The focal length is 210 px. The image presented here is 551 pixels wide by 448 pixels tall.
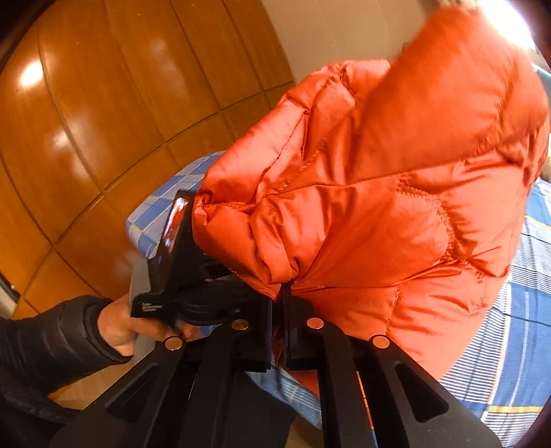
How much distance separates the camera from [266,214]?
101 mm

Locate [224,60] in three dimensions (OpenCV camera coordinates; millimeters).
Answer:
(-331, -1058, 998)

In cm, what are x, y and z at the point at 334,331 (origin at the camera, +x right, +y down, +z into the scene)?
(2.1, 3.7, 7.0)

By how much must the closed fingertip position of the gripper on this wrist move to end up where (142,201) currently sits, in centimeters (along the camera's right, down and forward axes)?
(-66.7, -17.9, 77.6)

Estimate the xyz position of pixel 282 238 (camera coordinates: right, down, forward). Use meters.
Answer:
(0.002, 0.004, 0.100)

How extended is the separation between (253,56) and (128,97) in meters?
0.909

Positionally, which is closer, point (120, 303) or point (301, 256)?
point (301, 256)

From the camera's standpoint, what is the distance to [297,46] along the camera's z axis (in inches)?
43.70

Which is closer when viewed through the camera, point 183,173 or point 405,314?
point 405,314

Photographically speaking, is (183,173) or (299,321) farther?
(183,173)

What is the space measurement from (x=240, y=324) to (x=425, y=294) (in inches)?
3.93

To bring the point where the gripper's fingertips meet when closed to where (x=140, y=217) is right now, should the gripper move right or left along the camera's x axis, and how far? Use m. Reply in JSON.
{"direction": "left", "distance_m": 0.514}

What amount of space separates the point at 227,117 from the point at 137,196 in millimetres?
702

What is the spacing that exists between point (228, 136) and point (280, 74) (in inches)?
29.16

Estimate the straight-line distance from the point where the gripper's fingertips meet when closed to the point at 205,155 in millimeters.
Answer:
1133

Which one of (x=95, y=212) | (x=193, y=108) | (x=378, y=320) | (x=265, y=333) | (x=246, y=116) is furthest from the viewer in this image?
(x=246, y=116)

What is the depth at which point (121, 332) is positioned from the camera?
0.492ft

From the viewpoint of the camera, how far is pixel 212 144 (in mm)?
1134

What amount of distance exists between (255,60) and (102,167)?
3.934 ft

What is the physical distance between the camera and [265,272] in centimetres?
9.9

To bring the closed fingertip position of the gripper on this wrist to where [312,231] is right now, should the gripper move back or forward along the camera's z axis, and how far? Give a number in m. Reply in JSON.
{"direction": "back", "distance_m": 0.026}

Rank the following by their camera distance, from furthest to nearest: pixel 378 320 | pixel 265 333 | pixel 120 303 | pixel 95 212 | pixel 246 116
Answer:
pixel 246 116 > pixel 95 212 > pixel 120 303 > pixel 378 320 > pixel 265 333

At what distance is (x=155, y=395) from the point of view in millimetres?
39

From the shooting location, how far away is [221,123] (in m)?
1.135

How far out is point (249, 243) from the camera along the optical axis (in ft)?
0.323

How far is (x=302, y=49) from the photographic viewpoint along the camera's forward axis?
1111mm

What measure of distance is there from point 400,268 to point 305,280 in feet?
0.170
